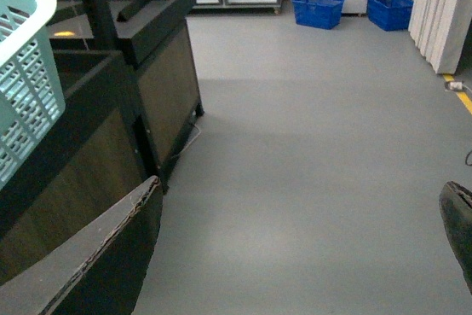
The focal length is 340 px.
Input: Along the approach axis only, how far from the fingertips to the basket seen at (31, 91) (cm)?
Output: Roughly 26 centimeters.
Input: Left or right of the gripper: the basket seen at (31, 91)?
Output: Left.
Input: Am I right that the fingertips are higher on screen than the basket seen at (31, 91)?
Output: No.
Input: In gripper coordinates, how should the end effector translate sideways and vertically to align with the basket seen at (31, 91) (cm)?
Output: Left: 28 centimeters, then down: 9 centimeters.
